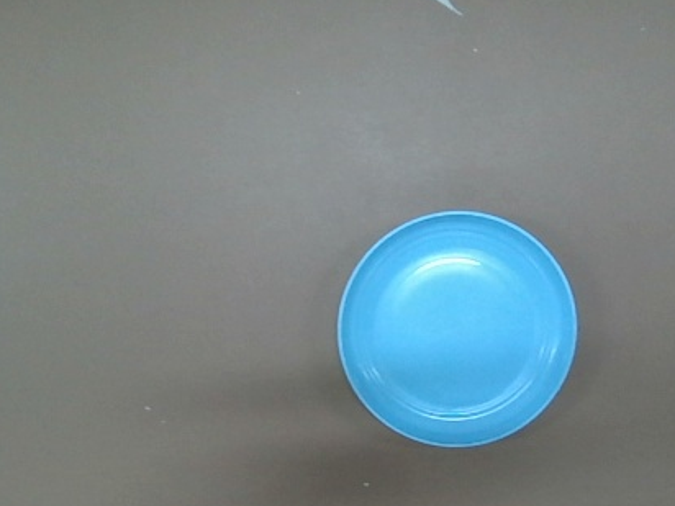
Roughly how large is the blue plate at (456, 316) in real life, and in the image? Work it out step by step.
Actual size ~ 19.6 cm
Opposite edges: (338, 329), (575, 329)
Size in pixels = 575 - 338 = 237 px
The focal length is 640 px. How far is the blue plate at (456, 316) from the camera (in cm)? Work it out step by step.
Distance from the camera = focal length * actual size / size in pixels = 640 * 19.6 / 237 = 52.9 cm
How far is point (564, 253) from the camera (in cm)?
54.1
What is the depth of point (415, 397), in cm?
55.0
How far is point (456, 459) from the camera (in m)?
0.56
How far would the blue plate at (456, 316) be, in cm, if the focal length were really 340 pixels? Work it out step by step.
Distance from the camera = focal length * actual size / size in pixels = 340 * 19.6 / 237 = 28.1 cm
